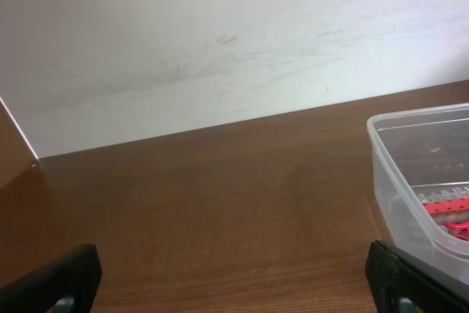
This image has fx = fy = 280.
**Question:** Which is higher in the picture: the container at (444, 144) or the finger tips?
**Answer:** the container at (444, 144)

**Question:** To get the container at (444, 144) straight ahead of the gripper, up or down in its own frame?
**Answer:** down

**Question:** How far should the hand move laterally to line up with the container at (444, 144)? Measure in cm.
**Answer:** right 23.1

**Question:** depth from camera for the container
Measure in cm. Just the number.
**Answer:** 30.8

